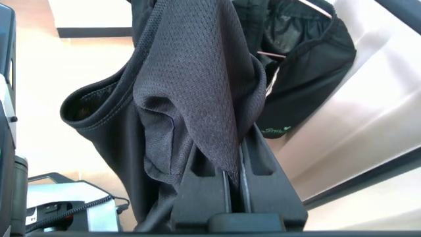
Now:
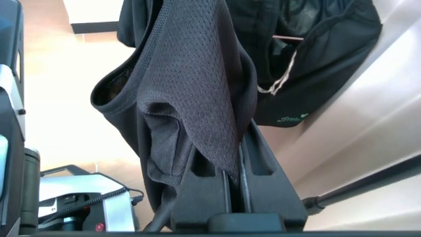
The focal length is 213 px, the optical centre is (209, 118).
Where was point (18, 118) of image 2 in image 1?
[10, 126]
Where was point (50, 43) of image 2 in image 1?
[34, 46]
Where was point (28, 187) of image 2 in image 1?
[16, 195]
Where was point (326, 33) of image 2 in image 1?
[307, 53]
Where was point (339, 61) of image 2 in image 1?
[319, 79]
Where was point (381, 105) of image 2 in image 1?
[355, 119]
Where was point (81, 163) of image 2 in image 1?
[63, 171]
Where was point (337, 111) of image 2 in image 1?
[317, 124]
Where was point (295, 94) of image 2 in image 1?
[279, 107]
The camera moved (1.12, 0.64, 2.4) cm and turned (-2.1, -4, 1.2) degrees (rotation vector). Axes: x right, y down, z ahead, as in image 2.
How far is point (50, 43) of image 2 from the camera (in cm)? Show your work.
In image 1: (34, 46)
Lens distortion: small
With the camera's turn undone = (34, 46) rotated by (2.1, 4, -1.2) degrees = (54, 45)
Parallax in x = 54 − 50 = 4 px, too small to triangulate
Depth ≈ 147.1 cm
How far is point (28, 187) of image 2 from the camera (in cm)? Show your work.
In image 1: (16, 195)
Lens distortion: small
With the camera's turn undone = (16, 195) rotated by (2.1, 4, -1.2) degrees = (45, 186)
Parallax in x = 45 − 28 = 17 px
Pixels from centre = 45 − 209 = -164 px
Depth = (focal length × move right − pixels from centre × move ahead) / parallax = (213 × 1.12 − (-164) × 2.4) / 17 = (238.56 − (-393.6)) / 17 = 632.16 / 17 = 37.2 cm
